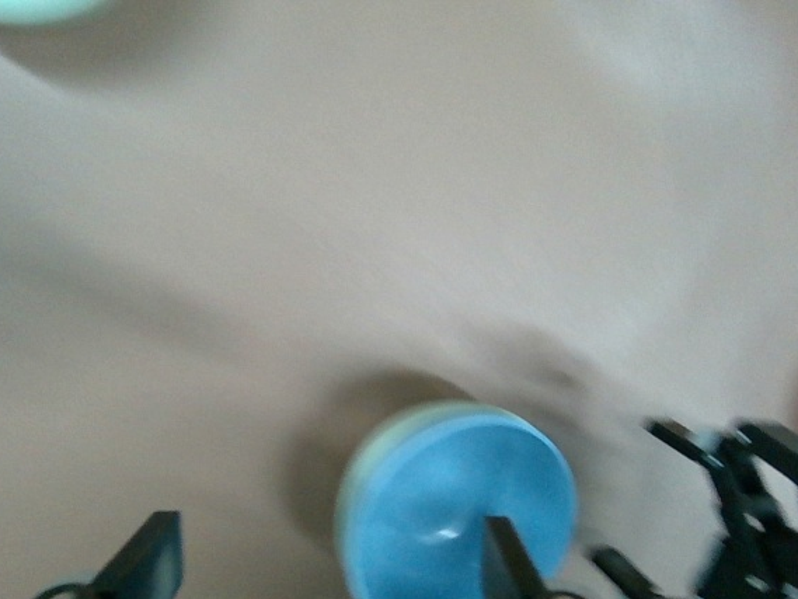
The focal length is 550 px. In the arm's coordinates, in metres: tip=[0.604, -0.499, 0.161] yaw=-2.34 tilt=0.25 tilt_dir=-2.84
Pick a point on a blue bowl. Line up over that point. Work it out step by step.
Blue bowl: pixel (443, 466)
Spot straight below the gripper: (287, 393)
Offset right in the image ≈ 0.088 m
Offset up in the image ≈ -0.045 m
Image right, in the arm's axes = (cos(yaw), sin(yaw)) = (cos(-2.34), sin(-2.34)) = (-0.696, -0.718)
Image up, in the arm's axes = (-sin(yaw), cos(yaw)) = (0.718, -0.696)
Move = offset right × image right + offset up × image up = 0.088 × (-0.696, -0.718) + (-0.045) × (0.718, -0.696) = (-0.094, -0.032) m
Goal = tip + move = (0.604, -0.499) + (-0.094, -0.032) = (0.510, -0.531) m
Distance to move = √((-0.094)² + (-0.032)²) = 0.099 m
Lined up already (within 0.02 m)? 0.099 ≥ 0.02, so no
